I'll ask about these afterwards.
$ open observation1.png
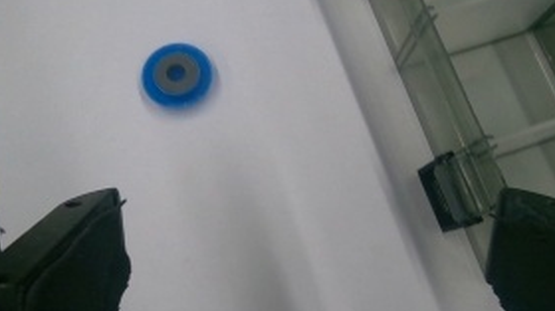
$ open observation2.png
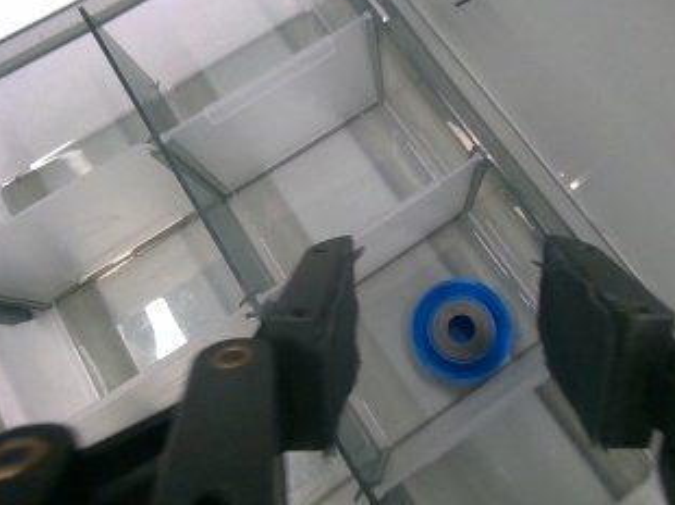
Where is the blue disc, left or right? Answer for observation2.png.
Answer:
right
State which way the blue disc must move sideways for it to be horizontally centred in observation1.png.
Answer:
right
